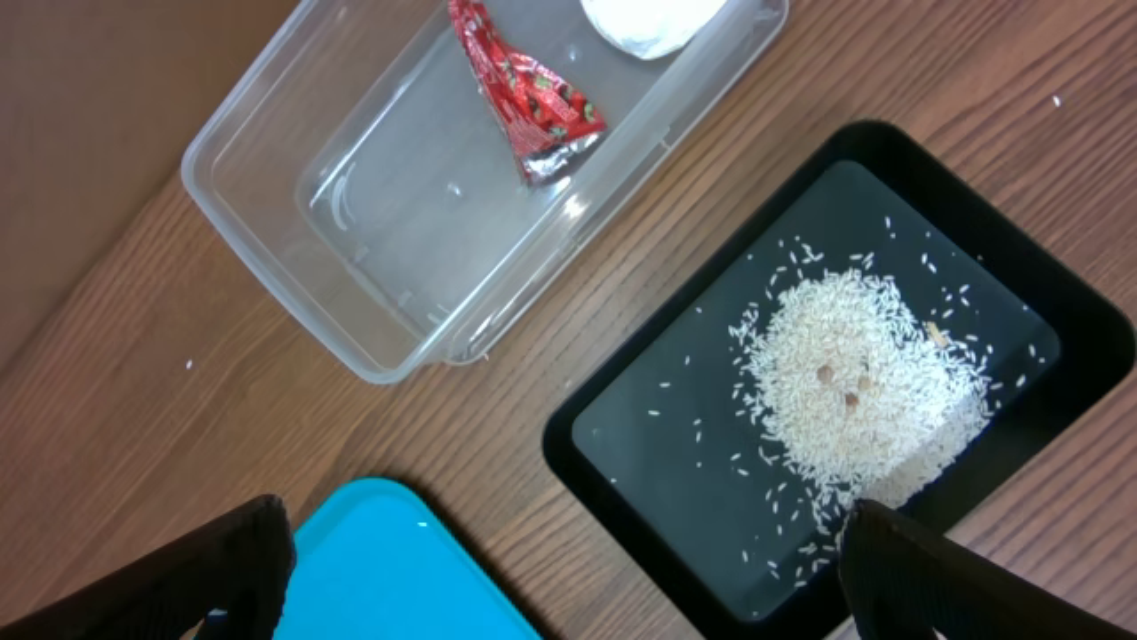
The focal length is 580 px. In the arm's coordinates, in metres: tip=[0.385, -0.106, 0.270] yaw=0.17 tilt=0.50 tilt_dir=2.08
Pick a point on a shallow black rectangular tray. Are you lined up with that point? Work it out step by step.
Shallow black rectangular tray: at (1079, 328)
Going straight down, the gripper lands at: (644, 389)
Offset right in the picture ≈ 0.240 m
Offset up in the picture ≈ 0.040 m
Picture right, in the arm's axes = (cos(yaw), sin(yaw)) = (cos(0.17), sin(0.17)) = (0.986, 0.169)
Picture up, in the arm's axes = (-sin(yaw), cos(yaw)) = (-0.169, 0.986)
Move = offset right × picture right + offset up × picture up = 0.240 × (0.986, 0.169) + 0.040 × (-0.169, 0.986) = (0.230, 0.080) m
Goal = tip + move = (0.385, -0.106) + (0.230, 0.080) = (0.615, -0.026) m
Distance to move = √(0.230² + 0.080²) = 0.244 m
Lined up (within 0.02 m)? 0.244 ≥ 0.02, so no
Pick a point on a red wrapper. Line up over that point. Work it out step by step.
Red wrapper: at (551, 118)
Going straight down, the gripper lands at: (644, 389)
Offset right in the picture ≈ -0.057 m
Offset up in the picture ≈ 0.170 m
Picture right, in the arm's axes = (cos(yaw), sin(yaw)) = (cos(0.17), sin(0.17)) = (0.986, 0.169)
Picture up, in the arm's axes = (-sin(yaw), cos(yaw)) = (-0.169, 0.986)
Move = offset right × picture right + offset up × picture up = -0.057 × (0.986, 0.169) + 0.170 × (-0.169, 0.986) = (-0.085, 0.158) m
Goal = tip + move = (0.385, -0.106) + (-0.085, 0.158) = (0.300, 0.052) m
Distance to move = √((-0.085)² + 0.158²) = 0.179 m
Lined up before the move (within 0.02 m)? 0.179 ≥ 0.02, so no
